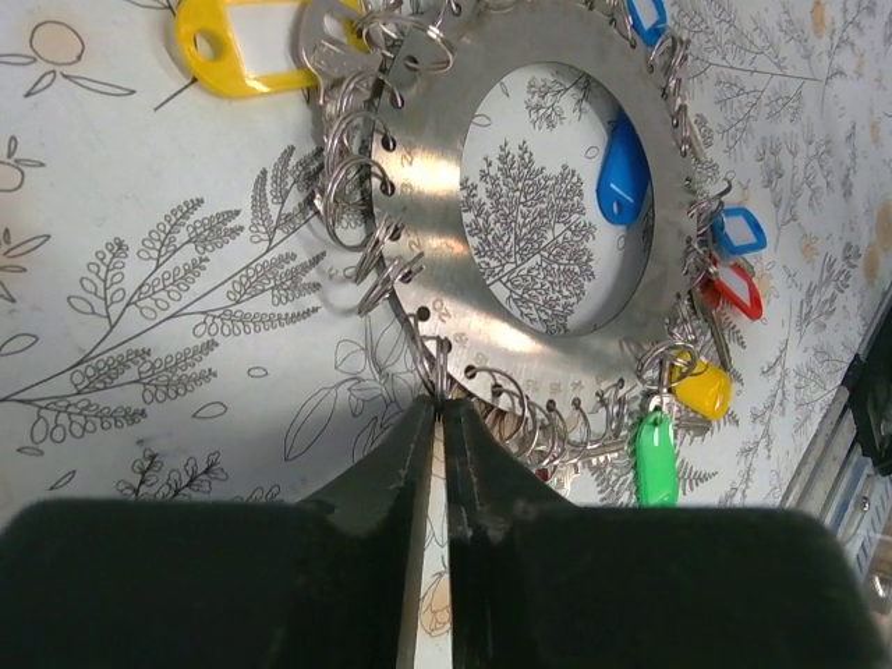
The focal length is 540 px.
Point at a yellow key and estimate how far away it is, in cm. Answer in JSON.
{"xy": [707, 389], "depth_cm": 23.1}
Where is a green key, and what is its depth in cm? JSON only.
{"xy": [655, 438], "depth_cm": 21.1}
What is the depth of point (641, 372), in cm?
20.4
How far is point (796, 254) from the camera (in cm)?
29.6
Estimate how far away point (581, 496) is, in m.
0.193
